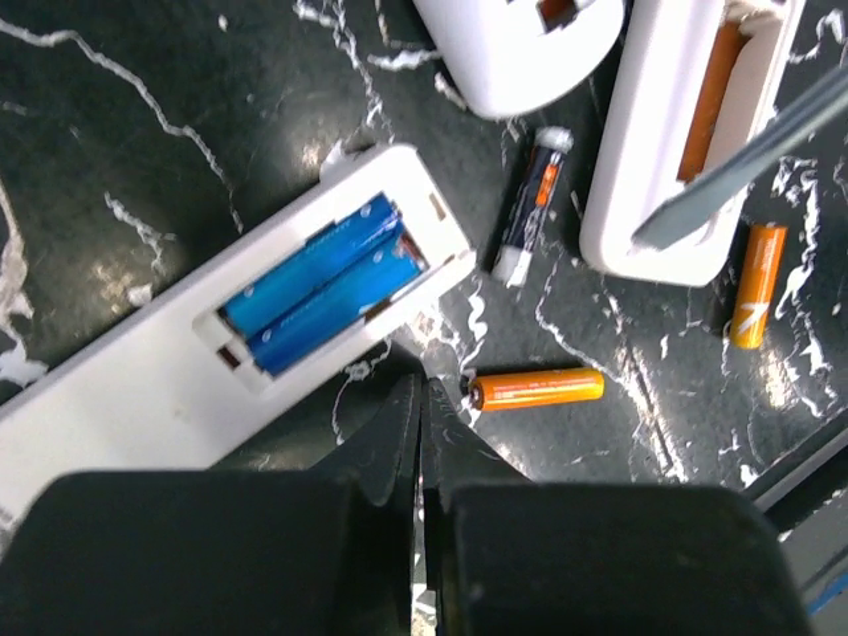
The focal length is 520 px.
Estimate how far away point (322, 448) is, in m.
0.148
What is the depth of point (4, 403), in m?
0.118
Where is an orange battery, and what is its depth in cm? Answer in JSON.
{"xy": [766, 239], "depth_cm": 17.3}
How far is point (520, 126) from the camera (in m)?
0.140
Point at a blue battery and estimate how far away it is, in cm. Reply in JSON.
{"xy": [346, 241], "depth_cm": 11.5}
